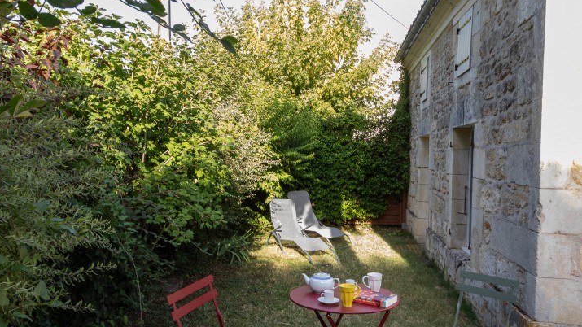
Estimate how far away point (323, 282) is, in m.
3.395
